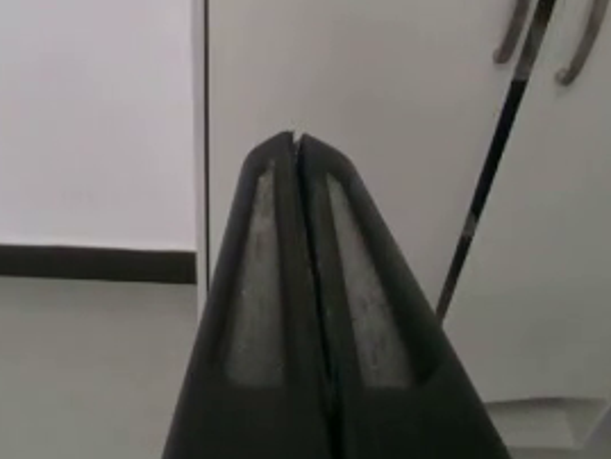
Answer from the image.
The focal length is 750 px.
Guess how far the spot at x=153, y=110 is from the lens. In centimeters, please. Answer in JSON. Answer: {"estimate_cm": 82.0}
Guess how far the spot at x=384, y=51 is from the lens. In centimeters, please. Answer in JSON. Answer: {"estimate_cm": 49.7}
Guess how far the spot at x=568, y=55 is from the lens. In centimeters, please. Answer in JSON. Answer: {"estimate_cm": 51.2}
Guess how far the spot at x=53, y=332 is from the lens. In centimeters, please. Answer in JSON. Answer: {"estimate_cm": 94.7}
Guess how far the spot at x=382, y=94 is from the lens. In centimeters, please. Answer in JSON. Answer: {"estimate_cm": 52.3}
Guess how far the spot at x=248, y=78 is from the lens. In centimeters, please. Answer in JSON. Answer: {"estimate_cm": 50.0}
